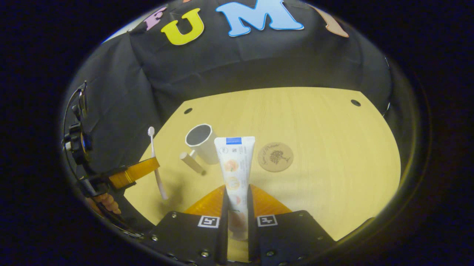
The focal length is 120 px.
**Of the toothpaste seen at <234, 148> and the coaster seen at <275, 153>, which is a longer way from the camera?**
The coaster.

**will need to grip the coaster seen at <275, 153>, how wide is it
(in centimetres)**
About 9 centimetres.

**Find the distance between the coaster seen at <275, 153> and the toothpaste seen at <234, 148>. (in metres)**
About 0.21 metres.

